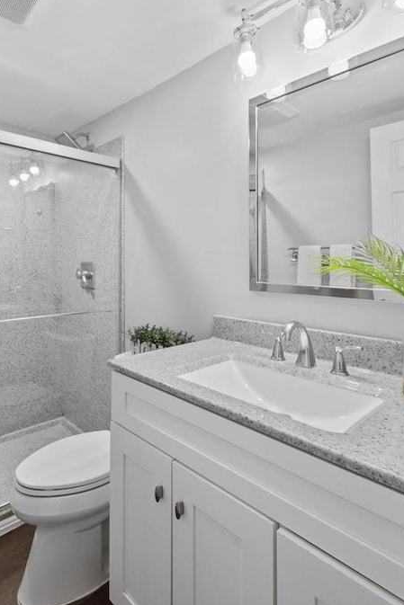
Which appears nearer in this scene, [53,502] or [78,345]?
[53,502]

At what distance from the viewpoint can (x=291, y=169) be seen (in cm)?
137

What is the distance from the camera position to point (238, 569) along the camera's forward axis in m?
0.93

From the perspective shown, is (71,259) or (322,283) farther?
(71,259)

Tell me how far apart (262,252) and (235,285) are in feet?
0.66

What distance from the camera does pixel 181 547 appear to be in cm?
106

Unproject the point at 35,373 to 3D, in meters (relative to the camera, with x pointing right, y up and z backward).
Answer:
(-0.95, -0.39, -2.10)

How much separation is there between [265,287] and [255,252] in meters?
0.14

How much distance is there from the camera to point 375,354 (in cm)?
121

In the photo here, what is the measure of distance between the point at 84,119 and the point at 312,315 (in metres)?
1.97

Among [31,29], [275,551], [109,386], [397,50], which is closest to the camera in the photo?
[275,551]

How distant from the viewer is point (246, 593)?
92 centimetres

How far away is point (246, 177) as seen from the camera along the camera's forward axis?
150cm

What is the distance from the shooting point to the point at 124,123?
209 centimetres

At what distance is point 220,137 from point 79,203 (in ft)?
3.12

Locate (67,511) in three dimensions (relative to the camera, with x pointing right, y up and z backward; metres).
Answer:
(-0.50, -0.75, -1.43)

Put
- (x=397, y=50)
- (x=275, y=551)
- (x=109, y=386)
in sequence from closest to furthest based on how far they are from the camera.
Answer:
(x=275, y=551), (x=397, y=50), (x=109, y=386)

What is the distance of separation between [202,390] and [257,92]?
1177 mm

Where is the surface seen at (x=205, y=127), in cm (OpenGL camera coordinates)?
(2, 81, -162)

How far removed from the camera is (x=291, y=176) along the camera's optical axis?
4.49 feet

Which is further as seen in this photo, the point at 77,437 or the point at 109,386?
the point at 109,386

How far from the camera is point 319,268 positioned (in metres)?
1.32

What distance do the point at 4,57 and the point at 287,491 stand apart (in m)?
2.01
